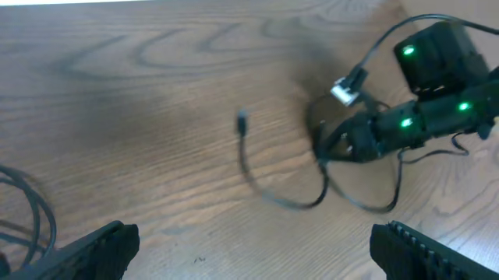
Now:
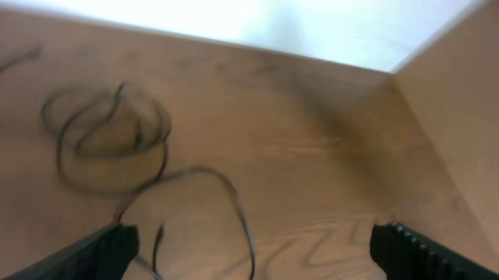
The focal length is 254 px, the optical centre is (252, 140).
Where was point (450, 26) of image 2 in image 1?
out of view
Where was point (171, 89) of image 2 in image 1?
[50, 133]
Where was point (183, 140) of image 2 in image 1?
hidden
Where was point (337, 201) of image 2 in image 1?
[366, 228]
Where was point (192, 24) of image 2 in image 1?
out of view
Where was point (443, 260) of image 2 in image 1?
on the gripper
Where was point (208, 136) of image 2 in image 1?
[144, 203]
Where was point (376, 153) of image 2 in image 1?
hidden
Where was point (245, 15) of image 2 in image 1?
out of view
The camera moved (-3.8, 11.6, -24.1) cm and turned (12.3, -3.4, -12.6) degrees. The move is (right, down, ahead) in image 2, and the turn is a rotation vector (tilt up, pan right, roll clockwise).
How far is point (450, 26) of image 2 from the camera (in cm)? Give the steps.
Match in image 1: out of view, so can't triangulate
Estimated depth ≈ 85.4 cm
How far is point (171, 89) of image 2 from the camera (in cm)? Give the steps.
Match in image 1: (50, 133)
Lens distortion: small
Without the rotation = (50, 133) rotated by (-12.3, 3.4, 12.6) degrees = (74, 146)
Parallax in x = 74 - 171 = -97 px
Pixels from centre = 74 - 252 = -178 px
Depth = (focal length · move right - pixels from centre · move ahead) / parallax = (254 · (-3.8) - (-178) · (-24.1)) / (-97) = (-965.2 - 4289.8) / (-97) = -5255 / (-97) = 54.2 cm
